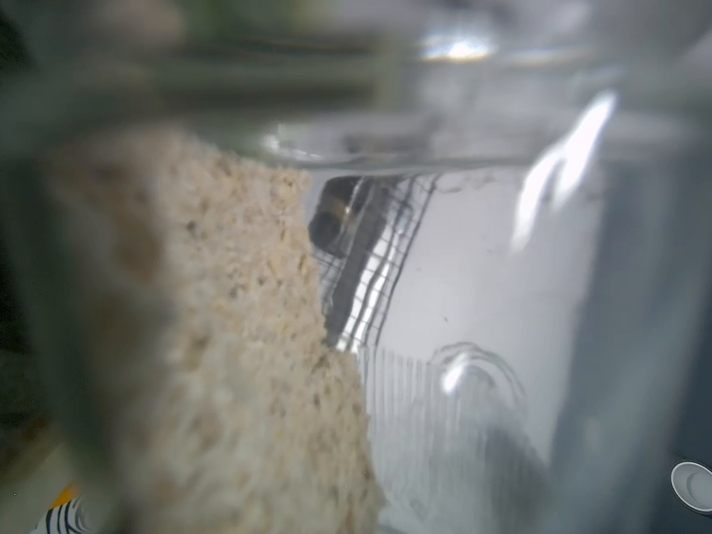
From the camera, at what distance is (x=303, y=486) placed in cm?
8.8

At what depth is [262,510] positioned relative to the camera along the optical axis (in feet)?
0.203

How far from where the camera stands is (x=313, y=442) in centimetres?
9.8

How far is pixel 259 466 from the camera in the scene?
84 millimetres

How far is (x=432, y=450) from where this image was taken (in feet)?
0.268

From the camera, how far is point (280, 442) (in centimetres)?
9.0

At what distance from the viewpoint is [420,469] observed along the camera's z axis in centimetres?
28.2

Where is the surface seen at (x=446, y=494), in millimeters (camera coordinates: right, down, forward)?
(22, 50, 70)

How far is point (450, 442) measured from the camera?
28.1 centimetres

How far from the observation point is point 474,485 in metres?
0.281
